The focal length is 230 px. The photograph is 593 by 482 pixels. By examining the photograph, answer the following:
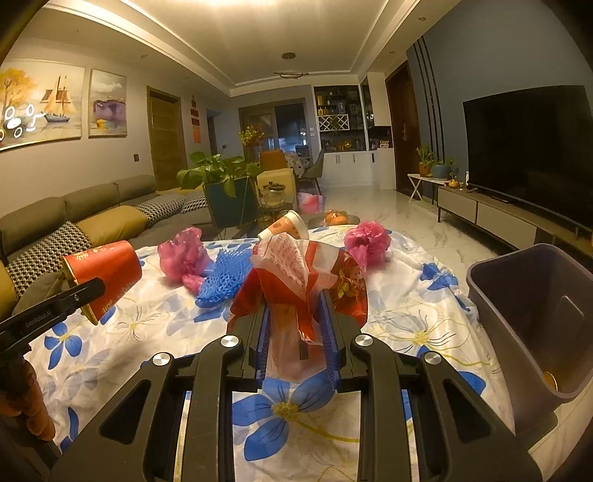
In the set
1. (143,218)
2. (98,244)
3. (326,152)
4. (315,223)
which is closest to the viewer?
(315,223)

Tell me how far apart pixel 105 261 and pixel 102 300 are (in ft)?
0.13

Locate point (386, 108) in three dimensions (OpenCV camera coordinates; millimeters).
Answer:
(1799, -2653, 3698)

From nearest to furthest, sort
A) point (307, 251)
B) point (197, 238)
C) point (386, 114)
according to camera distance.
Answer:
point (307, 251), point (197, 238), point (386, 114)

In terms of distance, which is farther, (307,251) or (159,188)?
(159,188)

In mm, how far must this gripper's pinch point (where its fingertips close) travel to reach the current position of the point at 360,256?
162

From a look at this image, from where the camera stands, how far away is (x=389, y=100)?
11.815ft

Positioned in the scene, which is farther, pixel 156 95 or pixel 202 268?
pixel 156 95

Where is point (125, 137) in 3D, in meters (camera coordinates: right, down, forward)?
(-1.915, -1.190, 1.858)

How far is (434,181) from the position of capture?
6.983ft

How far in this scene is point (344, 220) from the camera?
2.930 ft

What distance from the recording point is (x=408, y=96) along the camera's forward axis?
285.2 cm

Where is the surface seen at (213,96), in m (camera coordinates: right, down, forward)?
(-1.738, -3.123, 3.957)

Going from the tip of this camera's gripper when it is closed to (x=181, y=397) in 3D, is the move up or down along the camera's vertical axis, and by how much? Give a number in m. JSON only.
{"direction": "down", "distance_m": 0.020}

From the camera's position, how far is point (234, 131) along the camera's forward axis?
4731mm

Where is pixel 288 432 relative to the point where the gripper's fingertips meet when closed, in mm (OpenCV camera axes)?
(-6, 107, 1)

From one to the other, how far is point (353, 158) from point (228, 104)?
313.5 centimetres

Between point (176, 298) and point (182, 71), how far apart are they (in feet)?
12.32

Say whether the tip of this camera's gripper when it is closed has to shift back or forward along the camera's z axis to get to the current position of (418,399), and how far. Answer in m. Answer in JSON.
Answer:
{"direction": "back", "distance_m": 0.072}

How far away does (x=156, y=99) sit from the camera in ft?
7.96

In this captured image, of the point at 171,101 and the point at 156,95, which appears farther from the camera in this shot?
the point at 171,101

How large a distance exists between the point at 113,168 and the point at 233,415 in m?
2.61

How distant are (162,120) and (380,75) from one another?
405.6cm

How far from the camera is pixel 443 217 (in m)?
2.18

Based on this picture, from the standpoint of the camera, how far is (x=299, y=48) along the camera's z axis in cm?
273.7

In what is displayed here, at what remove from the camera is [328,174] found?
486.7 cm

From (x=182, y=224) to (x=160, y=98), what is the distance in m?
2.48
